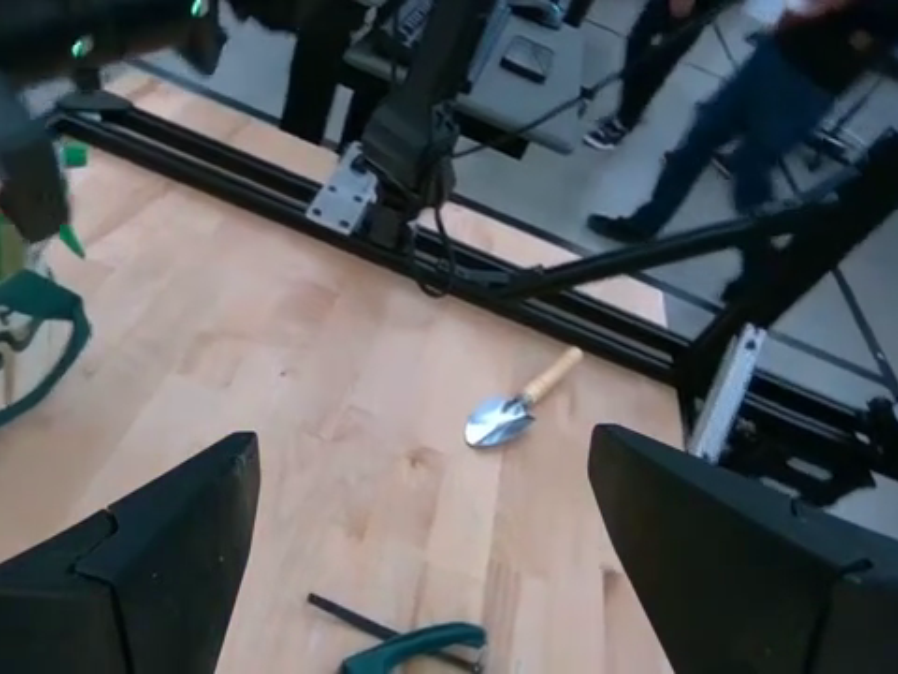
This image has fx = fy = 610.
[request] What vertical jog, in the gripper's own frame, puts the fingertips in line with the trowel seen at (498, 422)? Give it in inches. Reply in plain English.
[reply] Go 7.6in down.
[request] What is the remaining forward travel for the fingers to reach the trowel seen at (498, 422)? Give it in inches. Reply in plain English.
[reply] 15.2in ahead.
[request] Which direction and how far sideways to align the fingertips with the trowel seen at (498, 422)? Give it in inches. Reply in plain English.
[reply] 4.2in right.
